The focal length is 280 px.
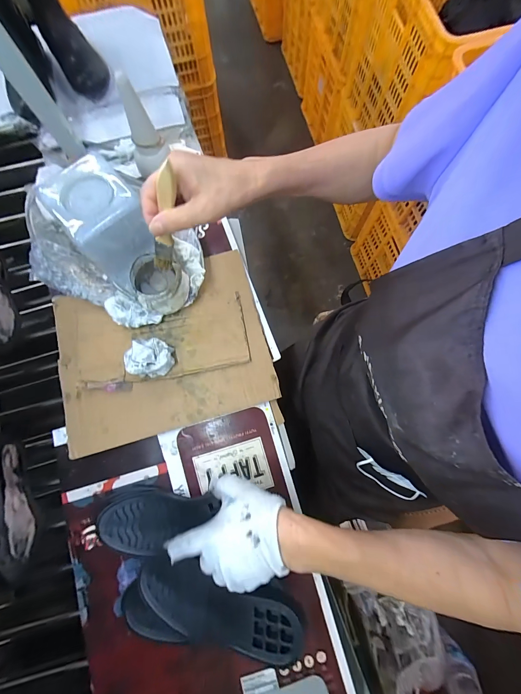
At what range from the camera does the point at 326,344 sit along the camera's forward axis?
0.481 meters

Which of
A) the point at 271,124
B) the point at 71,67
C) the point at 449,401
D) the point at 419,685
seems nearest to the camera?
the point at 449,401

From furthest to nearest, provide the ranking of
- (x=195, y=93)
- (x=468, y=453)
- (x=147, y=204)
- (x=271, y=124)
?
(x=271, y=124) → (x=195, y=93) → (x=147, y=204) → (x=468, y=453)

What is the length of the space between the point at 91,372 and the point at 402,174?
18.43 inches

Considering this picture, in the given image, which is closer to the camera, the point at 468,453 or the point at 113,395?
the point at 468,453

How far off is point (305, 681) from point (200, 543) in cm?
24.9

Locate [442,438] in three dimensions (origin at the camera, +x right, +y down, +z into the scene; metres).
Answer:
(0.125, 0.062, 0.194)

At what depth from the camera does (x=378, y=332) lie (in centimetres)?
27.4

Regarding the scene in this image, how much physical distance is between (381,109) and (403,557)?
114.4 cm

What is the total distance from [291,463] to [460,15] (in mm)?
1306

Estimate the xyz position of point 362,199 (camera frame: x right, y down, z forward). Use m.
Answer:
(0.135, -0.196, 0.376)

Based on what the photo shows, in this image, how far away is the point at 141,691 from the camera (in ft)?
1.196

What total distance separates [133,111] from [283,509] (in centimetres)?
59.4

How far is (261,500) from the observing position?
31.3 centimetres

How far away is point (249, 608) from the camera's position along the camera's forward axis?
339 millimetres

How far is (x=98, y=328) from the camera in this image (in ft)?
1.482

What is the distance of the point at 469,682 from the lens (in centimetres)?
83.7

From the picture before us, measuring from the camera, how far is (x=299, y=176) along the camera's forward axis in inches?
12.28

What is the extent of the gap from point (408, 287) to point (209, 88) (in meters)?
1.351

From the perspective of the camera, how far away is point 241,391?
0.425 m

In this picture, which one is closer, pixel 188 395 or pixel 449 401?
pixel 449 401

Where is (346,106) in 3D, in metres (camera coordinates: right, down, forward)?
(0.318, -0.885, 1.044)

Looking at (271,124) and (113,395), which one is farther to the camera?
(271,124)
